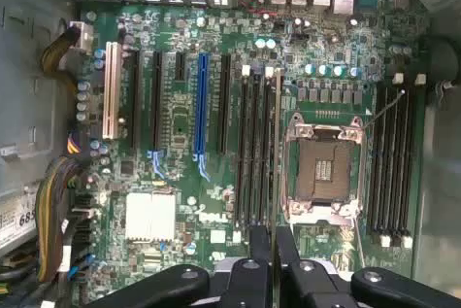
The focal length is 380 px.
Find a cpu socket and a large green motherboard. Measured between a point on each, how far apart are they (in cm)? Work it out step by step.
Cpu socket: pixel (322, 187), depth ~ 35.3 cm
Large green motherboard: pixel (197, 159), depth ~ 34.1 cm
Gap across the image ~ 11.7 cm
Depth gap = 35.3 - 34.1 = 1.2 cm
Distance = sqrt(gap across the image**2 + depth gap**2) = sqrt(11.7**2 + 1.2**2) = 11.8 cm
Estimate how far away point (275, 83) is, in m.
0.34
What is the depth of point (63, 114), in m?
0.33
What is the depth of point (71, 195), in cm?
35.2
